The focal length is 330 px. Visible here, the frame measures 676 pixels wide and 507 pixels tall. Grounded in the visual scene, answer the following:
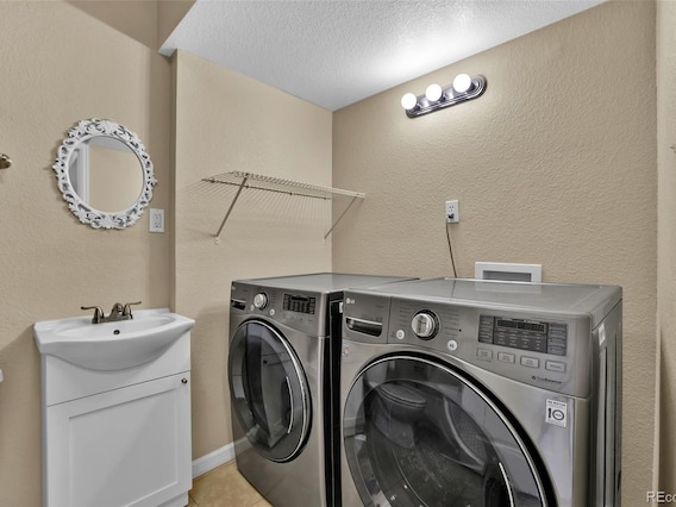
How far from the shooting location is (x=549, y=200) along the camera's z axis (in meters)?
1.58

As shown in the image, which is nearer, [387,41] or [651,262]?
[651,262]

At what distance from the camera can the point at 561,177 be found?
5.07ft

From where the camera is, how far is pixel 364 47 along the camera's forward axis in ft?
5.88

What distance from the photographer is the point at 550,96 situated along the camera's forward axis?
157cm

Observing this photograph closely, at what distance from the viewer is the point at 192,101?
1.88 meters

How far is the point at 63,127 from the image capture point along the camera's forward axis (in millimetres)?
1539

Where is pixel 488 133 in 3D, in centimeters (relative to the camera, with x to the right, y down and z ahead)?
(81, -64, 177)

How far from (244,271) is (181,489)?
1.14m

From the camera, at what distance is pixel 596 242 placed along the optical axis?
1.45 metres

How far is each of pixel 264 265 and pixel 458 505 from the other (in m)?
1.64

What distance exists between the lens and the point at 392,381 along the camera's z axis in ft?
3.44

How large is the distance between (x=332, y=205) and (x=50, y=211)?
5.43 ft

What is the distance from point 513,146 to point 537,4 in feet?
1.97

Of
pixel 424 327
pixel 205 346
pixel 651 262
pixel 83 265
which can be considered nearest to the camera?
pixel 424 327

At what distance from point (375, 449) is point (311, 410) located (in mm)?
340

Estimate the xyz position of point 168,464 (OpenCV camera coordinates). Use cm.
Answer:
(-79, 98, 156)

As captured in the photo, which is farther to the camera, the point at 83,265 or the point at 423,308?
the point at 83,265

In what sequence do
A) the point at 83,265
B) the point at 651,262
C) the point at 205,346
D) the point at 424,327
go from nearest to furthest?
1. the point at 424,327
2. the point at 651,262
3. the point at 83,265
4. the point at 205,346

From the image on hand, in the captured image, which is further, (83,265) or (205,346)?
(205,346)

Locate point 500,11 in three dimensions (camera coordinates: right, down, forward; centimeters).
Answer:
(74, -110, 150)

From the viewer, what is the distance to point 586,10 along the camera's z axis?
1475 mm

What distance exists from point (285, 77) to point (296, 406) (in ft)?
6.26
